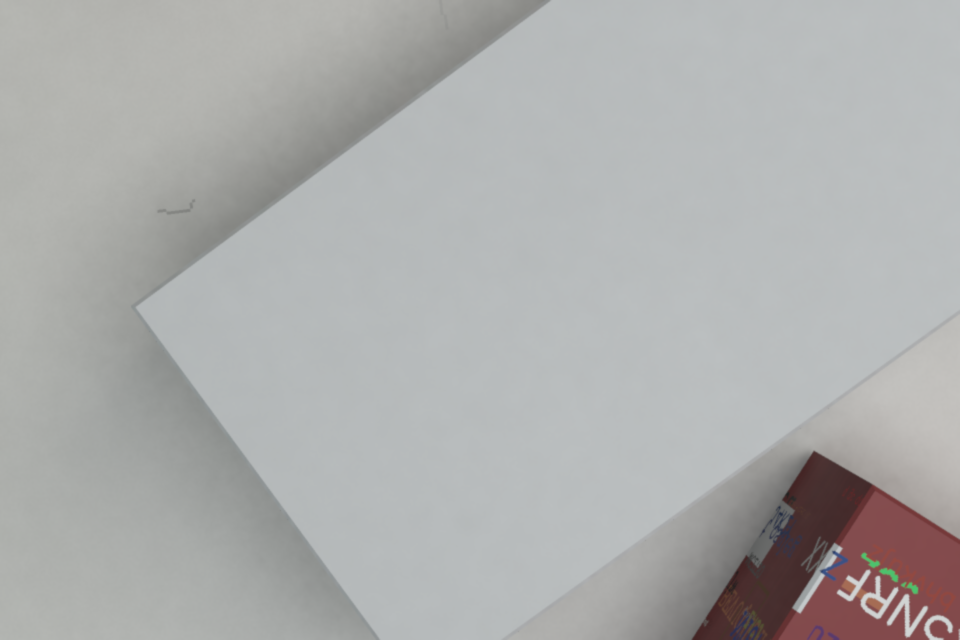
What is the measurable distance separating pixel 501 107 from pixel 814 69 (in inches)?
2.19

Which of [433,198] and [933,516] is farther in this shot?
[933,516]

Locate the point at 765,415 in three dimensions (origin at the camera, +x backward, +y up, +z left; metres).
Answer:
(-0.243, -0.017, -0.051)

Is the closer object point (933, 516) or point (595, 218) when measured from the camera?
point (595, 218)

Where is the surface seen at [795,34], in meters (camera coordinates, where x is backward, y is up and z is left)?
(-0.241, 0.050, -0.056)

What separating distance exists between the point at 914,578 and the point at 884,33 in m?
0.099

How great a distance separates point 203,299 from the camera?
0.244 meters

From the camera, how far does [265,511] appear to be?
0.990ft

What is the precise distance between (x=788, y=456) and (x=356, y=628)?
103 mm

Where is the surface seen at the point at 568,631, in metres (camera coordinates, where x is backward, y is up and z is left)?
(-0.302, -0.069, -0.020)

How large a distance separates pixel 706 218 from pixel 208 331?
0.091 m

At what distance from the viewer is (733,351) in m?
0.243

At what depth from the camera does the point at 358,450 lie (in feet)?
0.803

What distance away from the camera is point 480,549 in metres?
0.245

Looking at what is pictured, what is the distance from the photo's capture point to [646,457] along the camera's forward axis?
0.801 ft

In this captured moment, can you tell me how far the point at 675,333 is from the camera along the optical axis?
24.3 cm

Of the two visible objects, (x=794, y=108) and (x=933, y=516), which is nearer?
(x=794, y=108)

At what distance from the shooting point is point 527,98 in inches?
9.53

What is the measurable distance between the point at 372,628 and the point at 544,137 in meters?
0.093

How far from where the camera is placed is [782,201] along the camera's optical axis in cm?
24.2

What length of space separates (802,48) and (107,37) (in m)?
0.151
